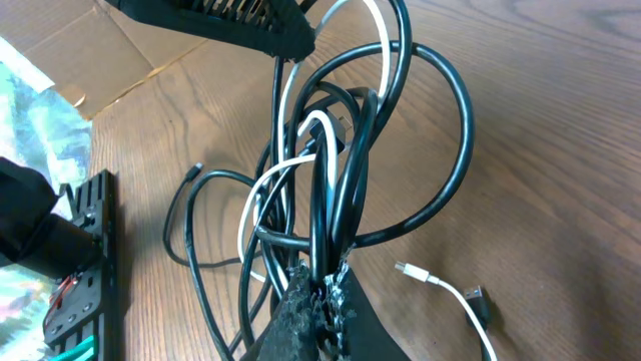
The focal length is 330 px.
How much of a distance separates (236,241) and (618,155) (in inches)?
14.09

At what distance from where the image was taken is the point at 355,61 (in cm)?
50.1

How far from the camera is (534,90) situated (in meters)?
0.33

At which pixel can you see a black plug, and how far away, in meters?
(478,297), 0.232 meters

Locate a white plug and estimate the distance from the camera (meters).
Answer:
[412, 271], 0.264 meters

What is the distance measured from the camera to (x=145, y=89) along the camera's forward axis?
0.79 metres

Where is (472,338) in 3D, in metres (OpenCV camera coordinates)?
(0.106, 0.109, 0.220)

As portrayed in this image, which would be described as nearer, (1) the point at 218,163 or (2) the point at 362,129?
(2) the point at 362,129

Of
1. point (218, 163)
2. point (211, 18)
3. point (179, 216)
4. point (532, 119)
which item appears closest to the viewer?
point (211, 18)

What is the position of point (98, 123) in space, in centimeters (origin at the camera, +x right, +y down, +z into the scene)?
(-52.3, -13.1, 77.1)

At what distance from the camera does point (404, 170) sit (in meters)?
0.33

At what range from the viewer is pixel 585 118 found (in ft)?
0.95

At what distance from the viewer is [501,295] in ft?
0.75

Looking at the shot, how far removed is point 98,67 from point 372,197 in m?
0.79

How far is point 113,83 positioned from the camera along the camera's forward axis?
811mm

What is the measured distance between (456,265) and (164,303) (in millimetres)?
293

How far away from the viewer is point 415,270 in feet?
0.87

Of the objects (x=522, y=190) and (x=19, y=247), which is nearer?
(x=522, y=190)

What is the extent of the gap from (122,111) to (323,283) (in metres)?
0.83
